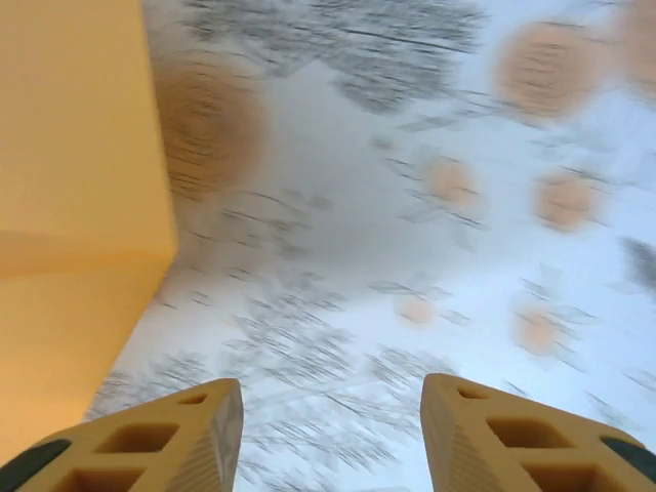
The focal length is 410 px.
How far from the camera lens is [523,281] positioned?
130 millimetres

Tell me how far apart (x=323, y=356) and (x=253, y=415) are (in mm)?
33

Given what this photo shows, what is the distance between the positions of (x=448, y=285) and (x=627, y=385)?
0.237ft

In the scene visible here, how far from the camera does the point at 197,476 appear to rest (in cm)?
6.6

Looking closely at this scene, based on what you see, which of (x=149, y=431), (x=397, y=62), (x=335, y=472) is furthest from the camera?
(x=335, y=472)

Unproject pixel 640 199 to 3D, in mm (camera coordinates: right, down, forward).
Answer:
(99, -15, 125)

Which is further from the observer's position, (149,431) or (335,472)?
(335,472)

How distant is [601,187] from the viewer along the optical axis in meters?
0.125

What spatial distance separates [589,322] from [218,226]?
0.412 feet

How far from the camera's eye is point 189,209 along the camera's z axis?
0.420 ft

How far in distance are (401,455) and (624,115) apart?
0.132 m

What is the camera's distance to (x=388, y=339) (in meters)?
0.134

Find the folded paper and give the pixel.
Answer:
(72, 204)

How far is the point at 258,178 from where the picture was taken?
126 mm

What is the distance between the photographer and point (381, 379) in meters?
0.137

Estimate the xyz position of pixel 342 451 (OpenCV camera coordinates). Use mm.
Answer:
(7, 73, 142)

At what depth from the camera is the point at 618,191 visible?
4.91 inches
